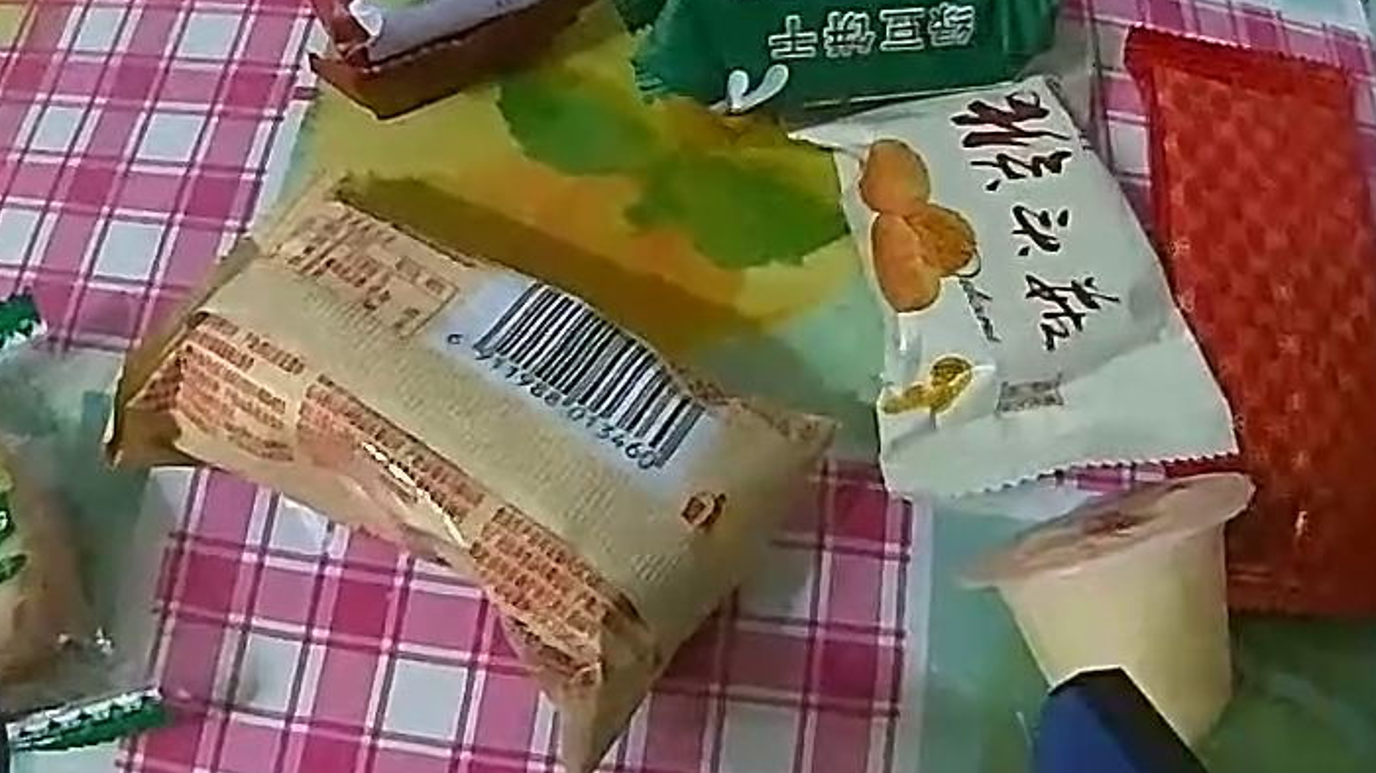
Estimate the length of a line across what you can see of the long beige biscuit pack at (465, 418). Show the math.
True size ≈ 8.7 cm
Edges: (250, 244), (711, 617)
Size in the image = √((711 - 250)² + (617 - 244)²) = 593 px
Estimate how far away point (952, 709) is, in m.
0.177
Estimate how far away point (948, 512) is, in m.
0.193
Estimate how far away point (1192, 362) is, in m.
0.188
